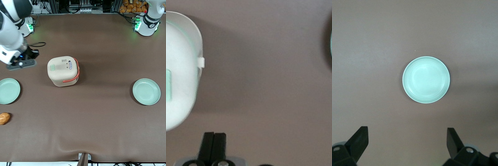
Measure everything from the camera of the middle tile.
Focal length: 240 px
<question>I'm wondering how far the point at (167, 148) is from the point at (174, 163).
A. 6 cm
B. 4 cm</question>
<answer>B</answer>
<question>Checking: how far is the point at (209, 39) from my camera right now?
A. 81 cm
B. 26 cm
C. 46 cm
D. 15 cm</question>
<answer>C</answer>
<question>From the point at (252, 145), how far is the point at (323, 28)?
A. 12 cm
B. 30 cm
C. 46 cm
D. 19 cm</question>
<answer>B</answer>
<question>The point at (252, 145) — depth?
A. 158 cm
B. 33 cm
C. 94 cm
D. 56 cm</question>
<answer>D</answer>
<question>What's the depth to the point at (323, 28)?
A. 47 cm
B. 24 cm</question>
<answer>A</answer>
